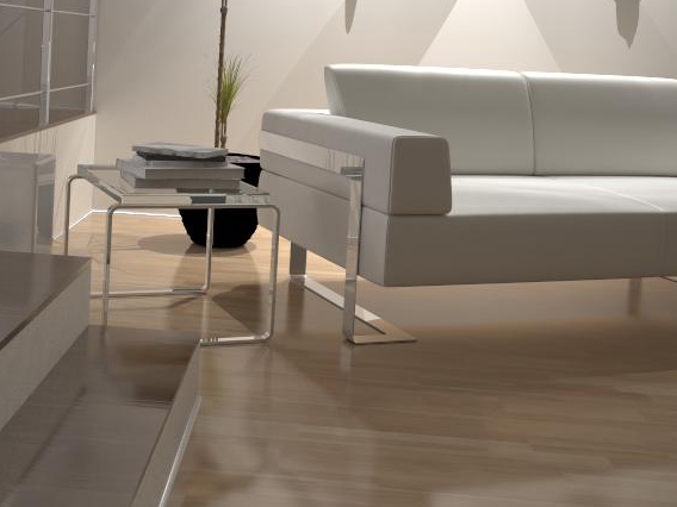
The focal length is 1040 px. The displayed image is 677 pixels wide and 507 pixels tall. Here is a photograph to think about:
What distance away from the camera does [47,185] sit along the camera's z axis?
2.54m

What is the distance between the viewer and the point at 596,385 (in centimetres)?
271

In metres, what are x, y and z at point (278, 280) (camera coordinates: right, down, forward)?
(-0.20, 0.09, 3.55)

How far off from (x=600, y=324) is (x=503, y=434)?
3.60 ft

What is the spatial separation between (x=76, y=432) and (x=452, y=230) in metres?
1.32

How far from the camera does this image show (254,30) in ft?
14.6

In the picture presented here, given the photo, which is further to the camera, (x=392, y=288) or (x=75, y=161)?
(x=75, y=161)

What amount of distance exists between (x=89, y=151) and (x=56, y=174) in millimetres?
571

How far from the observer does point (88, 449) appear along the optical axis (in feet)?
5.43

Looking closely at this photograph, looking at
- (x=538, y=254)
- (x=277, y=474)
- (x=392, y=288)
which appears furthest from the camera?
(x=392, y=288)

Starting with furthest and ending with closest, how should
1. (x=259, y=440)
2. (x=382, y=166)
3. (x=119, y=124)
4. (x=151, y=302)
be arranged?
(x=119, y=124) > (x=151, y=302) > (x=382, y=166) > (x=259, y=440)

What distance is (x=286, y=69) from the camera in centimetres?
448

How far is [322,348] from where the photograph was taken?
2821 millimetres

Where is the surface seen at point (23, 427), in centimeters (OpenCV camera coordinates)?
(-51, 28, 171)

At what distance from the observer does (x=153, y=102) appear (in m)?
4.49

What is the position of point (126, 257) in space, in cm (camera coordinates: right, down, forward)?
(-75, 2, 371)

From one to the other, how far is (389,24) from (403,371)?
85.5 inches

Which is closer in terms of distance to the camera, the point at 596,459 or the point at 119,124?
the point at 596,459

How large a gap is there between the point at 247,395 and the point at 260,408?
0.08 meters

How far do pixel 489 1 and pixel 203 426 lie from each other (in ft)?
9.19

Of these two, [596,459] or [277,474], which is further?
[596,459]

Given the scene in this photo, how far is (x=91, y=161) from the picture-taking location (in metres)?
4.48

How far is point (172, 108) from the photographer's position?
4501mm
